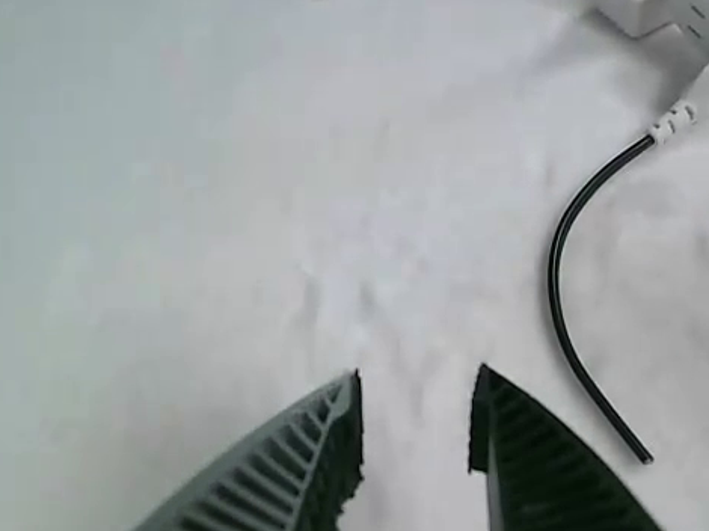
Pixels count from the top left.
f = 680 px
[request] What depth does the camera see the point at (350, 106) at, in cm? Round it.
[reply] 29 centimetres
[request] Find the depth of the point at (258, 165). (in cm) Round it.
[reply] 29 centimetres
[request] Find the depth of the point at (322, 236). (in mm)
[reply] 255 millimetres
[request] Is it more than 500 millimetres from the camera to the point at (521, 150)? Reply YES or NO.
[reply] NO
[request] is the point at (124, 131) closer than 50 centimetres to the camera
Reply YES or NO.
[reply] YES
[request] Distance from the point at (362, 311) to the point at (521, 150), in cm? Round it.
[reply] 9 centimetres
